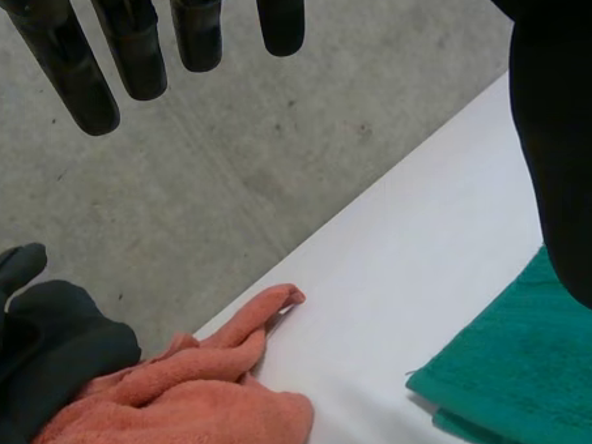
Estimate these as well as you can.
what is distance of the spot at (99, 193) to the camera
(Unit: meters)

Roughly 0.643 m from the viewpoint.

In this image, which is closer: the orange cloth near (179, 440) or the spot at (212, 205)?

Looks like the orange cloth near (179, 440).

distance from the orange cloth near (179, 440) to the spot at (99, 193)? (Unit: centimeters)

Looks like 43.7 cm.

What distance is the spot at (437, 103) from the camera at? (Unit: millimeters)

Approximately 833 mm.

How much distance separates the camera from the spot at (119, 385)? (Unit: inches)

The spot at (119, 385) sits about 13.4 in away.

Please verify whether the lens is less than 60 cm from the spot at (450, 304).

Yes.

